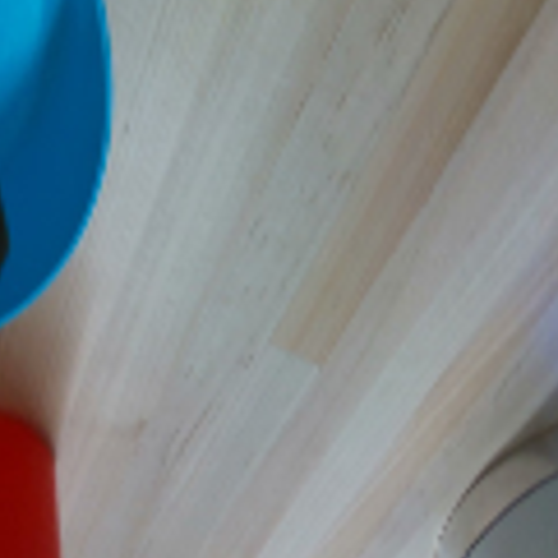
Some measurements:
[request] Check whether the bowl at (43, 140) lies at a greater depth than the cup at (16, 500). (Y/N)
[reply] N.
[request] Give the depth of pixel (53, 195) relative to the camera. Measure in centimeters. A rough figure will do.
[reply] 16 cm.
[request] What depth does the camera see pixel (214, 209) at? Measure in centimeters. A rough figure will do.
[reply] 21 cm.
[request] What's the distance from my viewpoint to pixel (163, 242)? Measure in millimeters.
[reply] 211 mm.
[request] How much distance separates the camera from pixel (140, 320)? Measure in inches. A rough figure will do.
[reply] 9 in.
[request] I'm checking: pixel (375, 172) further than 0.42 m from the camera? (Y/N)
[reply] N.
